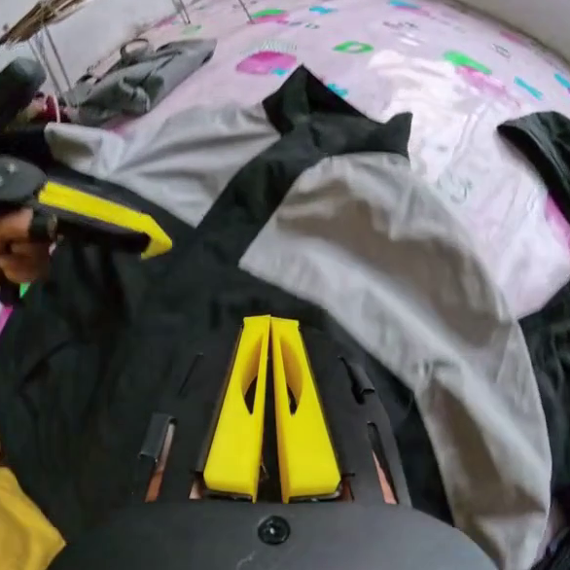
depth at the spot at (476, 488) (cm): 18.7
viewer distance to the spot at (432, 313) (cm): 25.9
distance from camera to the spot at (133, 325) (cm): 29.5
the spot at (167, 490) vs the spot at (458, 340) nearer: spot at (167, 490)
